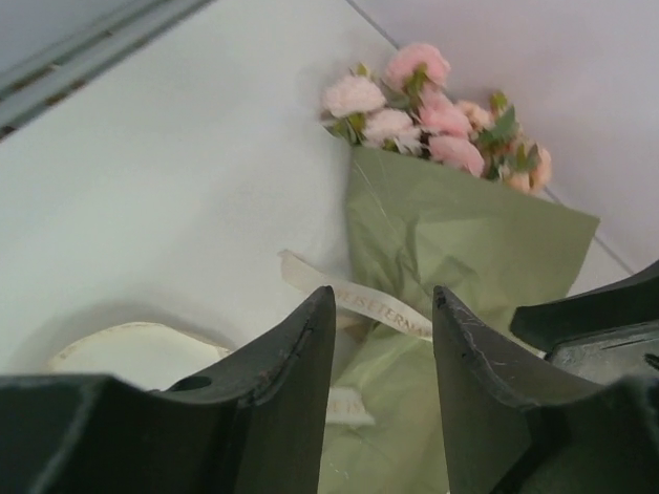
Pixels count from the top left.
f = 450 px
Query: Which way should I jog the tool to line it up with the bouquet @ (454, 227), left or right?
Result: Right
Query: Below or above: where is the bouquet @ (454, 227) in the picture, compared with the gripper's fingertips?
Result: Above
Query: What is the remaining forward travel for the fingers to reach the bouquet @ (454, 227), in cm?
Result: 20.2 cm
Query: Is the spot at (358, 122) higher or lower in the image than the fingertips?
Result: Higher
